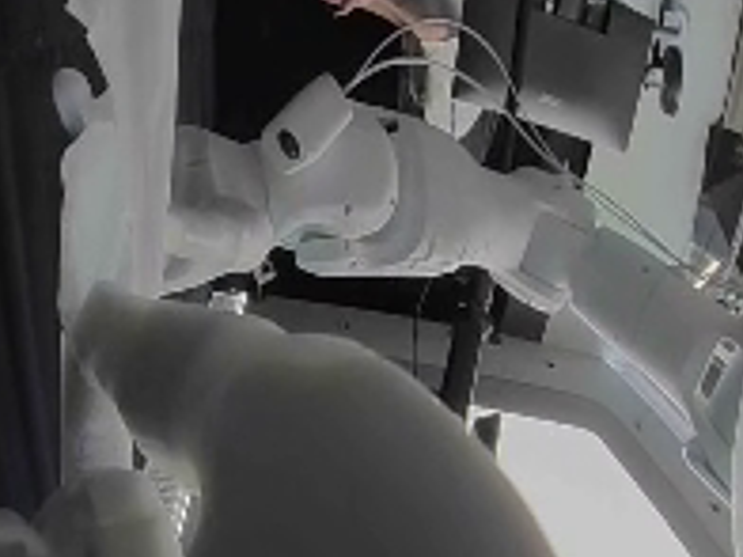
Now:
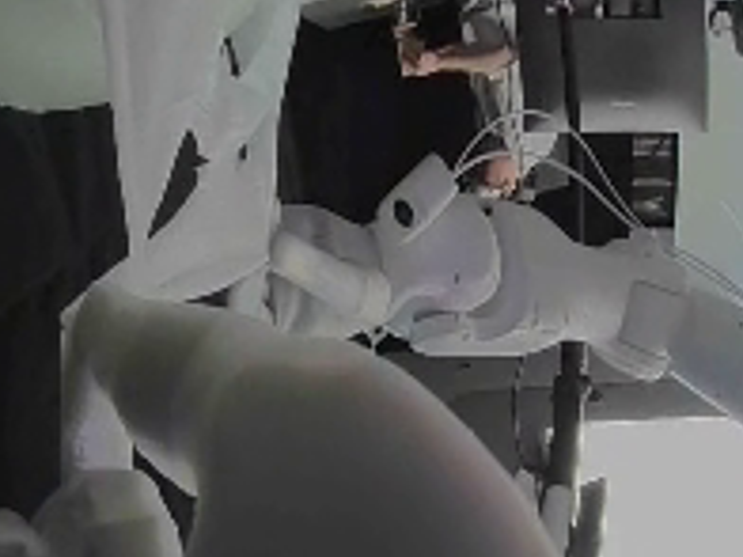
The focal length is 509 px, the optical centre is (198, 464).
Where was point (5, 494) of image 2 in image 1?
out of view
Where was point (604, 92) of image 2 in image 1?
[533, 83]
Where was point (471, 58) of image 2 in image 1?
[407, 13]
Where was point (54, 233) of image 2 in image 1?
out of view
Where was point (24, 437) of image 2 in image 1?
out of view
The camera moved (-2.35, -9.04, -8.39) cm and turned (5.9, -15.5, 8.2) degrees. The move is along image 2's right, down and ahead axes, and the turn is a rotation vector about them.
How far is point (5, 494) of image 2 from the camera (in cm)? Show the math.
Same point in image 1: out of view, so can't triangulate
Depth ≈ 73.9 cm
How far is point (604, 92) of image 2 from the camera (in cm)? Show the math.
Same point in image 1: (533, 83)
Lens distortion: too large to triangulate
Depth ≈ 102.8 cm
